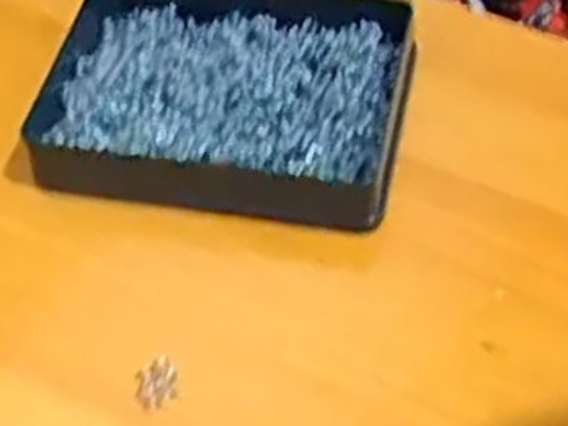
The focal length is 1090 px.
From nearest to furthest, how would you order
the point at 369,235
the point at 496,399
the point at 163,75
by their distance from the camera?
the point at 496,399 < the point at 369,235 < the point at 163,75

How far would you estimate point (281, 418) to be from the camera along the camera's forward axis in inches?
15.61

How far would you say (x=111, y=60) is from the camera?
487mm

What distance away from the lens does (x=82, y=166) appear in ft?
1.47

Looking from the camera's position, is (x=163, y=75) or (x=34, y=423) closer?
(x=34, y=423)

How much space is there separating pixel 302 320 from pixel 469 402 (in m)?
0.07

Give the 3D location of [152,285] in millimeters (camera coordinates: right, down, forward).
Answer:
(-50, 28, 431)

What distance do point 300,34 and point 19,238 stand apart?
150 mm

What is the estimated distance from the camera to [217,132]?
18.23 inches

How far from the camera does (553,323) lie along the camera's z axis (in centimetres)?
41.3

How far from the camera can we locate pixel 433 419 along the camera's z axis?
39.3cm

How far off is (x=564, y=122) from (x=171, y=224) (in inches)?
6.92

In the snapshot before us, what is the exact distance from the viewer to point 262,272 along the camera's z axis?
432 mm

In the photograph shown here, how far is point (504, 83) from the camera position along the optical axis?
0.48 meters

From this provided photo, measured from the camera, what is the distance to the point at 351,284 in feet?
1.40

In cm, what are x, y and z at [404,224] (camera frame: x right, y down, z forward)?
(4.9, 0.5, 44.1)

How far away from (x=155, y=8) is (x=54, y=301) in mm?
152

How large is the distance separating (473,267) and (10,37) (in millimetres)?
241

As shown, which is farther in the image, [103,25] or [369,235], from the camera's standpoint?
[103,25]

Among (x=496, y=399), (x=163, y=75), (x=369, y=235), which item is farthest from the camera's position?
(x=163, y=75)

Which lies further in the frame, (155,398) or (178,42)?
(178,42)

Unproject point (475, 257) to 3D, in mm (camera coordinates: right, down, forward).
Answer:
(77, 18, 434)
